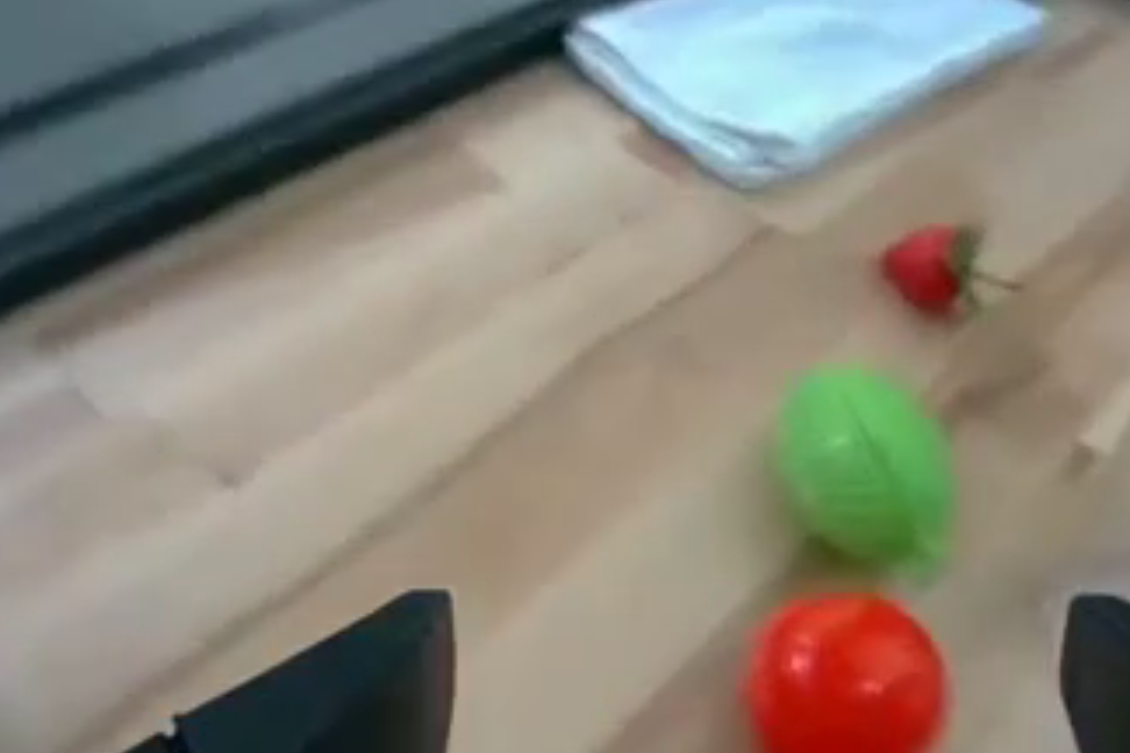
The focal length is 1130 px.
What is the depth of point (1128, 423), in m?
0.419
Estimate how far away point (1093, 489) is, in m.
0.395
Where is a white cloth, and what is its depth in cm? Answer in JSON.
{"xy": [765, 61], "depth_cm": 50.4}
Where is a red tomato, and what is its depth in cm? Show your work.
Pixel: (849, 671)
Opposite edges: (748, 693), (946, 693)
Apparent size = 946 − 748 = 198 px
Actual size ≈ 5.2 cm
Depth = focal length × actual size / apparent size = 1130 × 5.2 / 198 = 29.7 cm
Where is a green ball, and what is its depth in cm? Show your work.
Pixel: (866, 461)
Opposite edges: (864, 371), (864, 559)
Apparent size = 559 − 371 = 188 px
Actual size ≈ 5.8 cm
Depth = focal length × actual size / apparent size = 1130 × 5.8 / 188 = 34.9 cm
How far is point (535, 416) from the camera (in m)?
0.370
